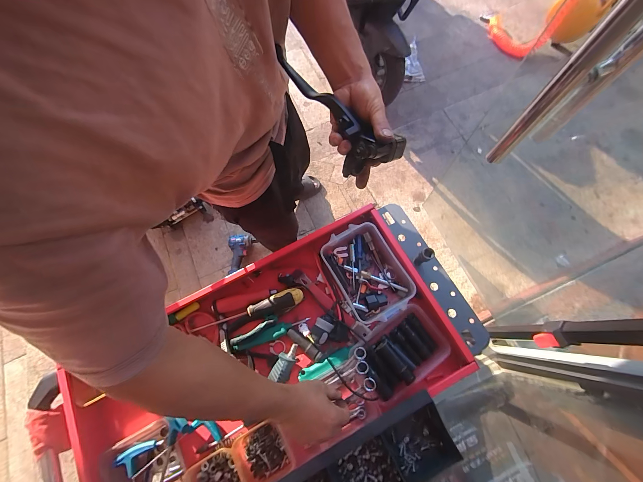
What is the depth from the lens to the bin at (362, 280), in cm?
54.6
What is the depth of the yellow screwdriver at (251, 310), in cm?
53.3
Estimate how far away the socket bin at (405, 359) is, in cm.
50.1
